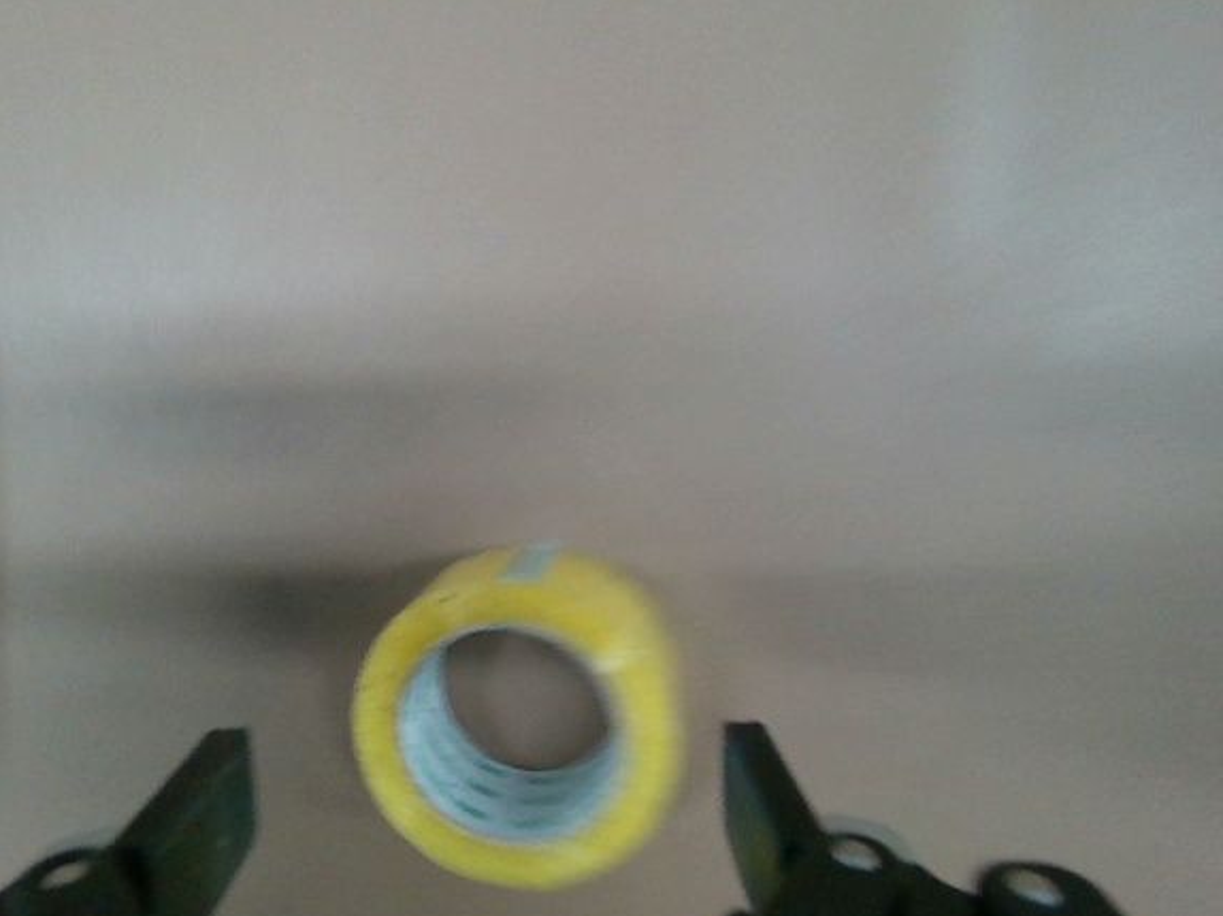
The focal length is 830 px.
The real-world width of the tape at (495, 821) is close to 11.2 centimeters.
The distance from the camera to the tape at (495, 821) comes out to 29.2 centimeters.
